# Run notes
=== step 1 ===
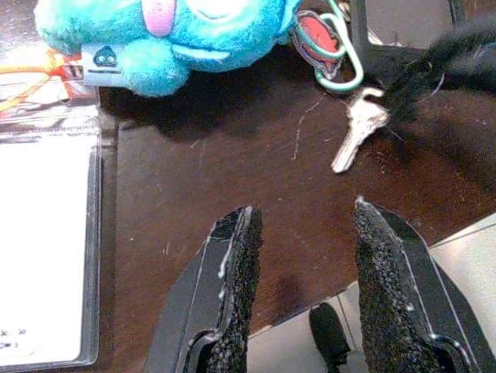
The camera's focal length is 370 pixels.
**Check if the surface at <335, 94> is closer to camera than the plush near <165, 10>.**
no

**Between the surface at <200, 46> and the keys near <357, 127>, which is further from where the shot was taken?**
the keys near <357, 127>

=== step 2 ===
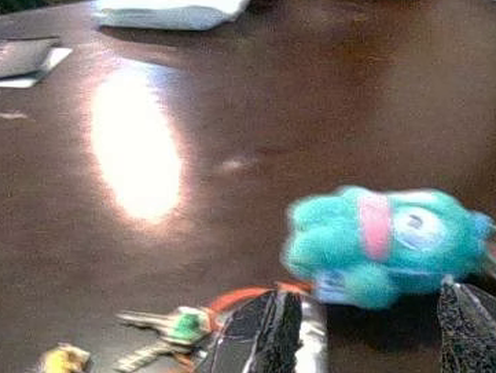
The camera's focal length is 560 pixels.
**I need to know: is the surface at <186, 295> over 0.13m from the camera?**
yes

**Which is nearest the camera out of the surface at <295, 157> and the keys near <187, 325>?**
the keys near <187, 325>

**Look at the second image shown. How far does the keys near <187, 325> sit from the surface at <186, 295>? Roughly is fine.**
0.03m

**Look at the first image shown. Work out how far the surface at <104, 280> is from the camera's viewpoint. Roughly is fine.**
0.14m

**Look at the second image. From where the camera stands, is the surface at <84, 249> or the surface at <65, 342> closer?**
the surface at <65, 342>

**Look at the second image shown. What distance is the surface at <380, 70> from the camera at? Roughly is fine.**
0.48m

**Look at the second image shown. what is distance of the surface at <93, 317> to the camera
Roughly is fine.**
0.29m

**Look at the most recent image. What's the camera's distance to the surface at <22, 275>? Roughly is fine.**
0.33m

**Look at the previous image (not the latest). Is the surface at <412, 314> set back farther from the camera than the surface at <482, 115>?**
no

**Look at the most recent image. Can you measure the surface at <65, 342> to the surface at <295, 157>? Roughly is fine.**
0.19m

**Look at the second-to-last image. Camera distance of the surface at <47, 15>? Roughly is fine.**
0.13m

